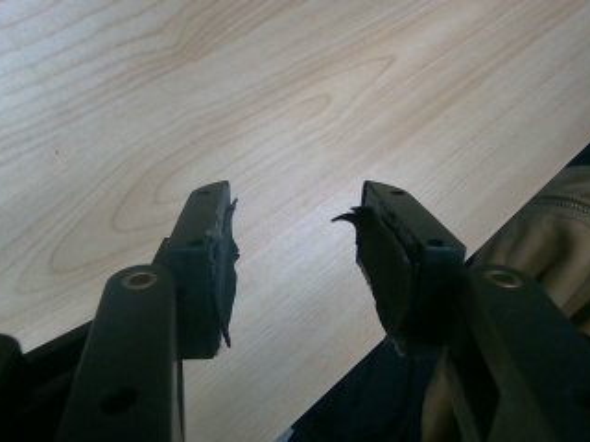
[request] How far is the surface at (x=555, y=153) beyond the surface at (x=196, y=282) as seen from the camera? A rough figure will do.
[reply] 20 centimeters
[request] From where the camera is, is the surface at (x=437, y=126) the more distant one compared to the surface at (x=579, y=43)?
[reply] nope
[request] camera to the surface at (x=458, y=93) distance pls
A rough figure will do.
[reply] 25 centimeters
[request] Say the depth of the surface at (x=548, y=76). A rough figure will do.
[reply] 28 centimeters
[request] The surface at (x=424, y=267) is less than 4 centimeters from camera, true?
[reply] nope
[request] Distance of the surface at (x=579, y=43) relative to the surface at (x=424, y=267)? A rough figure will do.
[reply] 31 centimeters
